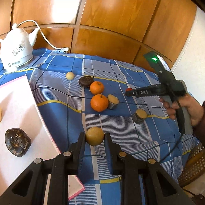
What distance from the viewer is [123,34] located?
426 mm

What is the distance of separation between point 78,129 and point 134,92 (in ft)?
0.505

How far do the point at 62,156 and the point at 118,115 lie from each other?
19.3 cm

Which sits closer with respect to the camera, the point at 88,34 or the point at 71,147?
the point at 71,147

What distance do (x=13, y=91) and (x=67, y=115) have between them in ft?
0.616

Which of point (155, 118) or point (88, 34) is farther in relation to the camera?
point (88, 34)

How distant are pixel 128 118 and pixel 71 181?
197mm

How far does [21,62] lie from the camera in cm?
25.3

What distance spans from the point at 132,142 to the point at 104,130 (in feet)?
0.228

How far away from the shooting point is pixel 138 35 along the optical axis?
435mm

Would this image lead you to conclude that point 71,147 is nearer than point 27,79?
Yes

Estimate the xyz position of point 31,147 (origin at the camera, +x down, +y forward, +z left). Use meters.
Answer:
(0.076, 0.122, 0.123)

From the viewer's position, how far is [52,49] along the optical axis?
16.35 inches

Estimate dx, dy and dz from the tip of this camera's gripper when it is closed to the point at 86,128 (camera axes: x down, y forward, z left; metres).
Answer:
(0.008, 0.061, 0.021)

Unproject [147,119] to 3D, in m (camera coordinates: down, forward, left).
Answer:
(0.047, 0.267, -0.135)

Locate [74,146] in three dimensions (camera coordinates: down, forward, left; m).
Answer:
(0.040, 0.079, 0.025)

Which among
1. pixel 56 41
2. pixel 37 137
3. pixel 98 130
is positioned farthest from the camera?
pixel 56 41

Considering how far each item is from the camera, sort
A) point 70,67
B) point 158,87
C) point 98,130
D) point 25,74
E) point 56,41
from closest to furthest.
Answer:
1. point 98,130
2. point 158,87
3. point 25,74
4. point 70,67
5. point 56,41

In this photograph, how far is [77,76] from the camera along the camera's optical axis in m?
0.304

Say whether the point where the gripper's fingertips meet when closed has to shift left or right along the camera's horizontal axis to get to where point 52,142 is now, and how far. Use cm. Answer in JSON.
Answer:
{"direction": "left", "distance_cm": 7.5}

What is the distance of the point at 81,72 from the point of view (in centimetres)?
32.5

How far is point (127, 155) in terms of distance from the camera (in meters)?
0.069

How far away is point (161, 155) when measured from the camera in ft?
0.589

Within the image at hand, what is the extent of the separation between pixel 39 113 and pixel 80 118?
8.7cm

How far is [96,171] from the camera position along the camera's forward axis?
0.124m

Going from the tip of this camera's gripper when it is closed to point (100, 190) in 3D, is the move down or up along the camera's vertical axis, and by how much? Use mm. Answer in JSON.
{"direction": "down", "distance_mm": 93}

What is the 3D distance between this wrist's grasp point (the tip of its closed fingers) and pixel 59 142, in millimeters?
65
